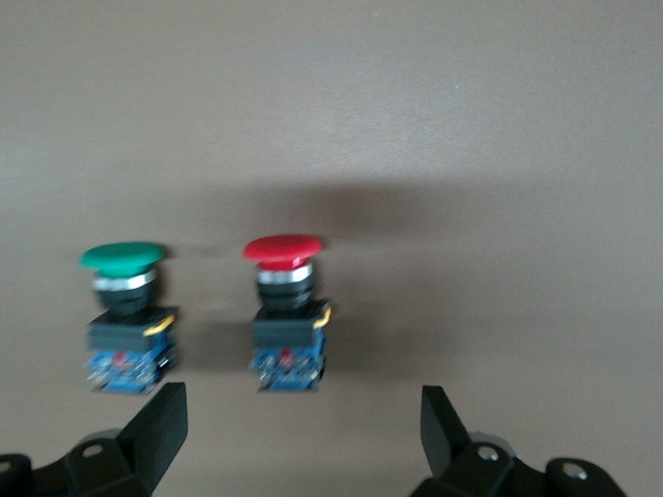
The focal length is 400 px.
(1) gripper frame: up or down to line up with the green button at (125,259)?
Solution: up
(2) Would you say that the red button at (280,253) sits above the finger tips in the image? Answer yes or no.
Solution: Yes.
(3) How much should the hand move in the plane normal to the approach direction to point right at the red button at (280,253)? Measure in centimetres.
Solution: 1.5 to the left / 5.5 up
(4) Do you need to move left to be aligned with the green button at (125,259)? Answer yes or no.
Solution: Yes.
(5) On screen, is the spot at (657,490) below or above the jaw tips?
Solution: Below.
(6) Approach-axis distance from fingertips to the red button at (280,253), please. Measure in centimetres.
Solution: 3.4
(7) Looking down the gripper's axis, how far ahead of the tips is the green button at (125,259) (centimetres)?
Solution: 4.3
